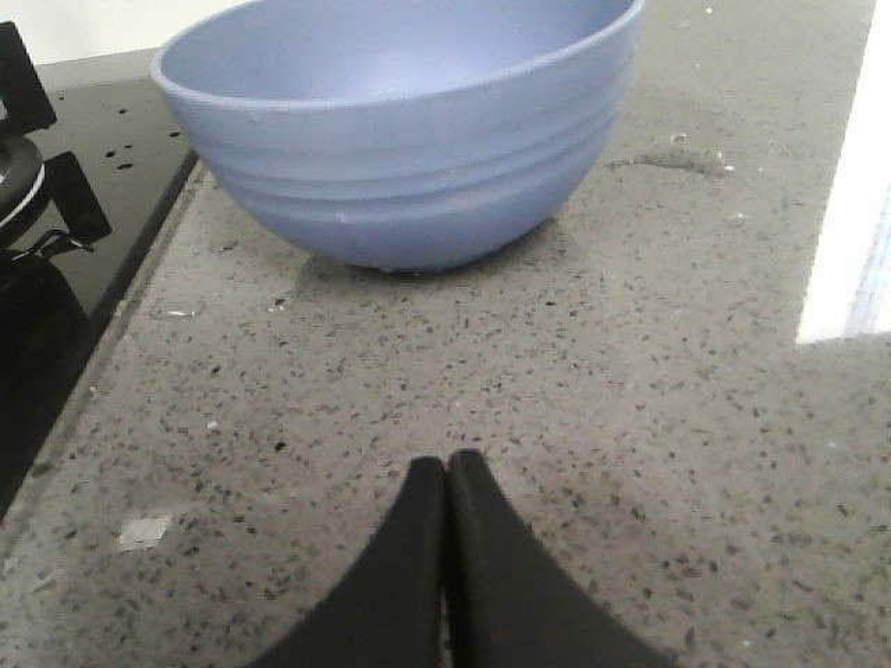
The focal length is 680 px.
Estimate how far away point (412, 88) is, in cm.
28.9
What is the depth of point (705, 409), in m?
0.170
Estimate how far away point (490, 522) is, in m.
0.089
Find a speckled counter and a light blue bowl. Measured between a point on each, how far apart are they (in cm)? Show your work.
Speckled counter: pixel (668, 419), depth ≈ 16.9 cm
Light blue bowl: pixel (405, 125), depth ≈ 15.7 cm
Offset in the image plane ≈ 9.4 cm
Depth offset = 16.9 − 15.7 = 1.2 cm
Total distance = √(offset in the image plane² + depth offset²) = √(9.4² + 1.2²) = 9.5 cm
